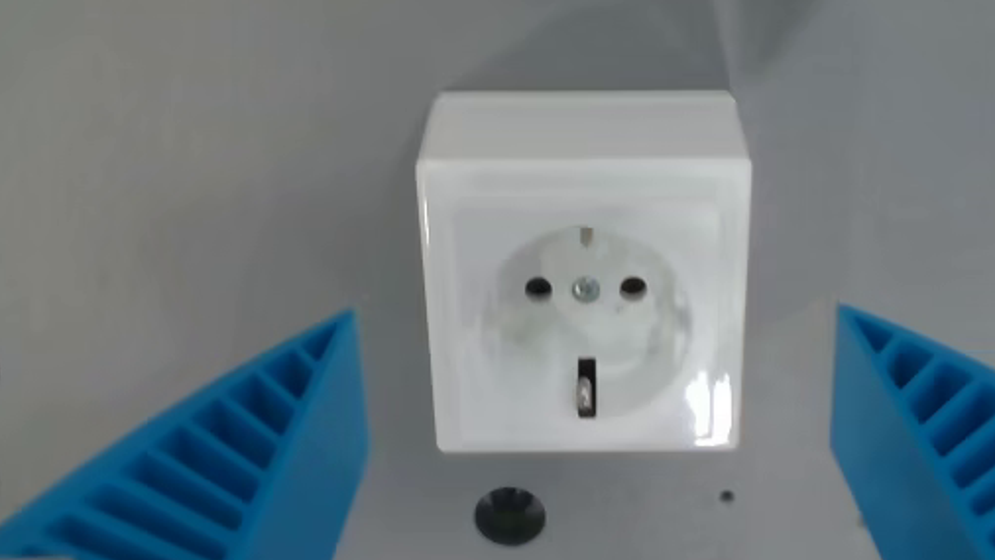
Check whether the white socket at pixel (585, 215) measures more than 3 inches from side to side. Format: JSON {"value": false}
